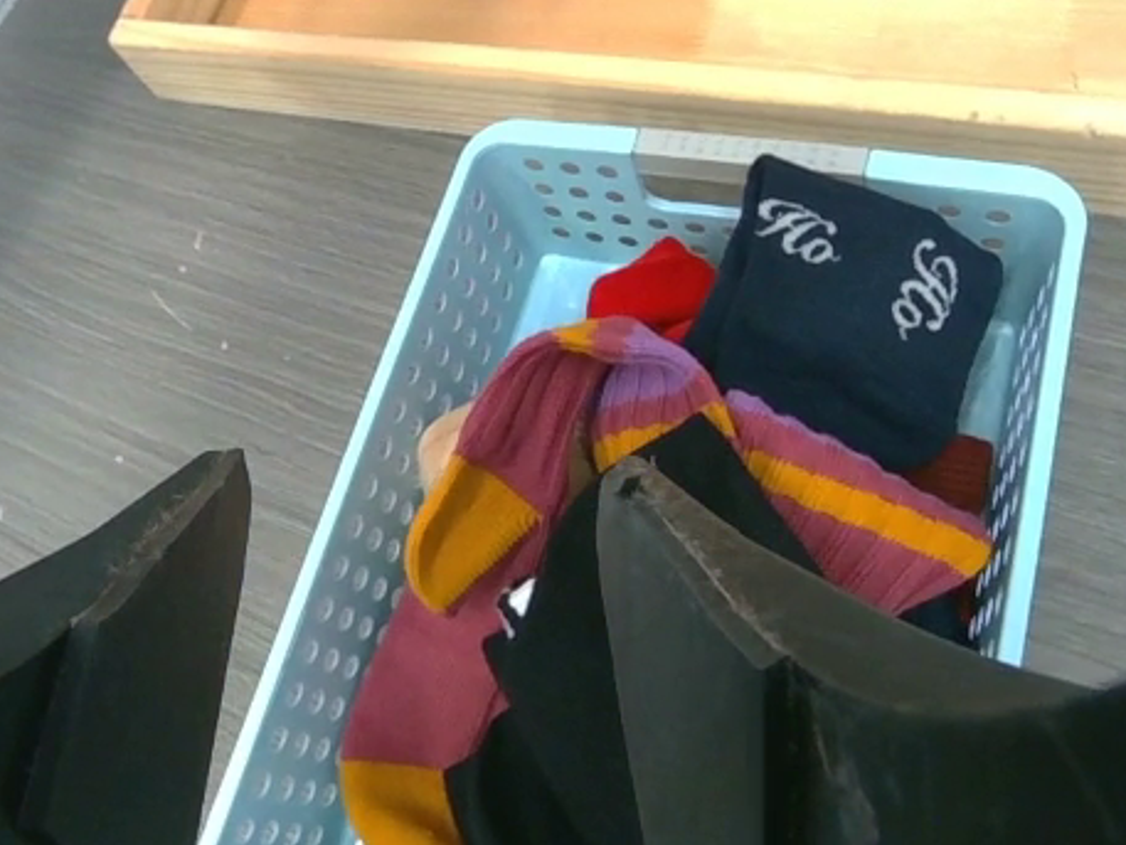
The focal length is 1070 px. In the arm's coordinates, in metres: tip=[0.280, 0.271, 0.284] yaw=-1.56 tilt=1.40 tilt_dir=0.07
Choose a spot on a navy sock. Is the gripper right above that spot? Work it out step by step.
Navy sock: at (846, 301)
Going straight down, the gripper lands at: (696, 756)
Offset right in the image ≈ 0.073 m
Offset up in the image ≈ 0.116 m
Image right, in the arm's axes = (cos(yaw), sin(yaw)) = (cos(-1.56), sin(-1.56)) = (0.011, -1.000)
Image up, in the arm's axes = (-sin(yaw), cos(yaw)) = (1.000, 0.011)
Move = offset right * image right + offset up * image up = 0.073 * (0.011, -1.000) + 0.116 * (1.000, 0.011) = (0.117, -0.072) m
Target = tip + move = (0.280, 0.271) + (0.117, -0.072) = (0.397, 0.199) m
Distance to move = sqrt(0.117^2 + (-0.072)^2) = 0.137 m
Lined up (within 0.02 m)? 0.137 >= 0.02, so no
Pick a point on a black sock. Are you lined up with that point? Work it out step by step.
Black sock: at (550, 735)
Going straight down, the gripper lands at: (696, 756)
Offset right in the image ≈ -0.035 m
Offset up in the image ≈ -0.001 m
Image right, in the arm's axes = (cos(yaw), sin(yaw)) = (cos(-1.56), sin(-1.56)) = (0.011, -1.000)
Image up, in the arm's axes = (-sin(yaw), cos(yaw)) = (1.000, 0.011)
Move = offset right * image right + offset up * image up = -0.035 * (0.011, -1.000) + (-0.001) * (1.000, 0.011) = (-0.001, 0.035) m
Target = tip + move = (0.280, 0.271) + (-0.001, 0.035) = (0.279, 0.306) m
Distance to move = sqrt((-0.001)^2 + 0.035^2) = 0.035 m
Lined up (within 0.02 m)? 0.035 >= 0.02, so no
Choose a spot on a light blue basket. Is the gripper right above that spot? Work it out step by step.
Light blue basket: at (439, 341)
Going straight down, the gripper lands at: (696, 756)
Offset right in the image ≈ -0.069 m
Offset up in the image ≈ 0.144 m
Image right, in the arm's axes = (cos(yaw), sin(yaw)) = (cos(-1.56), sin(-1.56)) = (0.011, -1.000)
Image up, in the arm's axes = (-sin(yaw), cos(yaw)) = (1.000, 0.011)
Move = offset right * image right + offset up * image up = -0.069 * (0.011, -1.000) + 0.144 * (1.000, 0.011) = (0.143, 0.071) m
Target = tip + move = (0.280, 0.271) + (0.143, 0.071) = (0.423, 0.342) m
Distance to move = sqrt(0.143^2 + 0.071^2) = 0.160 m
Lined up (within 0.02 m)? 0.160 >= 0.02, so no
